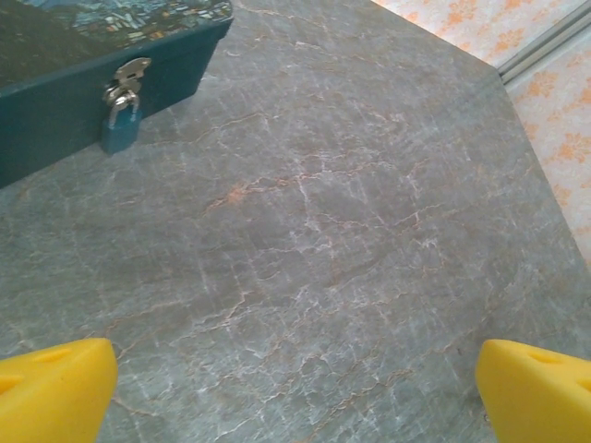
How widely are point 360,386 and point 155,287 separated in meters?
0.156

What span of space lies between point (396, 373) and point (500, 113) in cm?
51.3

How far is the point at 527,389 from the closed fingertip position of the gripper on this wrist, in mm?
52

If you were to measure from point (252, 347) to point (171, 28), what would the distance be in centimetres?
19.0

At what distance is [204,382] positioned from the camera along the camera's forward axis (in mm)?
203

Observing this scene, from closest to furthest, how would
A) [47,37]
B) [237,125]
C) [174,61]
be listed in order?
[47,37] < [174,61] < [237,125]

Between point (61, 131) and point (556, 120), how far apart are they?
78.1 centimetres

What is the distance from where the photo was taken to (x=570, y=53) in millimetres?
650

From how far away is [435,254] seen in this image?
358 millimetres

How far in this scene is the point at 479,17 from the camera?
606 millimetres

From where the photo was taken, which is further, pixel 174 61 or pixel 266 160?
pixel 266 160

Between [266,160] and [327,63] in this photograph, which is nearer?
[266,160]

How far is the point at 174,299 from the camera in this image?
0.213 m

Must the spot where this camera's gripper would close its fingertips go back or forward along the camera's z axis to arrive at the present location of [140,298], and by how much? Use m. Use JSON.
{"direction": "forward", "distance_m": 0.110}

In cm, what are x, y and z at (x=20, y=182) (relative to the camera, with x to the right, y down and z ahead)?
(-14.7, -2.2, 19.5)

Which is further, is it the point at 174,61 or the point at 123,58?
the point at 174,61

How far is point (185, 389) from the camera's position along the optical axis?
0.197m

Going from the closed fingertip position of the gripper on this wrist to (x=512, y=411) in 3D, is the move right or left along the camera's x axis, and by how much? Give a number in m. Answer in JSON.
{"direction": "right", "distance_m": 0.048}

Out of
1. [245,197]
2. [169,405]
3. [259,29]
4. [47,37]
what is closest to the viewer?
[47,37]

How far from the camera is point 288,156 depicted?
30.6 cm

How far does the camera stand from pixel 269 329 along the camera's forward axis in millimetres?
236

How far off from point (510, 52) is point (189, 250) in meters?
0.753

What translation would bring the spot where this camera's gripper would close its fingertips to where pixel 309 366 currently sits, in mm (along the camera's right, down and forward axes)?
(11, 61, 147)

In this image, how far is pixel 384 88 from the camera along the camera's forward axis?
43.3 centimetres

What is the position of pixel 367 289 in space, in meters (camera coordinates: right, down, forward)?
(0.061, 0.054, 0.293)

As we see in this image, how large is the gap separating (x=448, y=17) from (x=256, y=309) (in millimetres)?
607

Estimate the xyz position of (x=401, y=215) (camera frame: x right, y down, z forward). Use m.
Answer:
(0.108, -0.007, 0.354)
